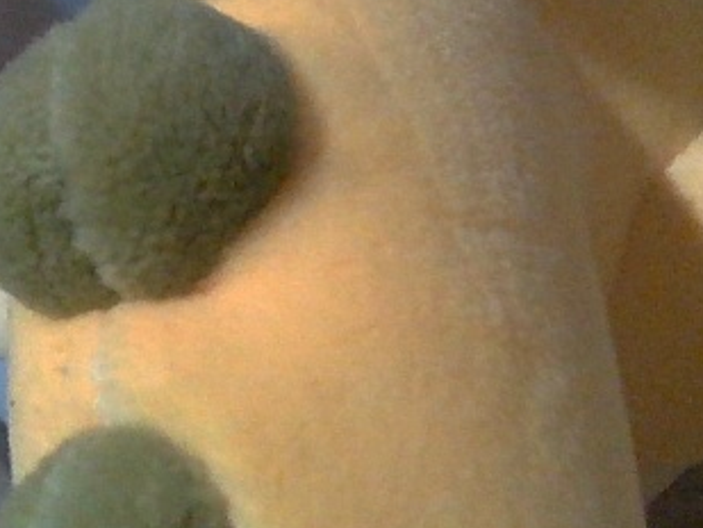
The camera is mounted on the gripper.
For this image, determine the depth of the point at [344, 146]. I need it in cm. 7.2 centimeters
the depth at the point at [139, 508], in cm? 6.2 centimeters
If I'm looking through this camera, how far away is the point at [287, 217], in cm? 6.9 centimeters
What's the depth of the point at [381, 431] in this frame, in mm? 65 millimeters
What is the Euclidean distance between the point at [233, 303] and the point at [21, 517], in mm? 21 millimeters
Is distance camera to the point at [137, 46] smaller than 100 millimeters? yes
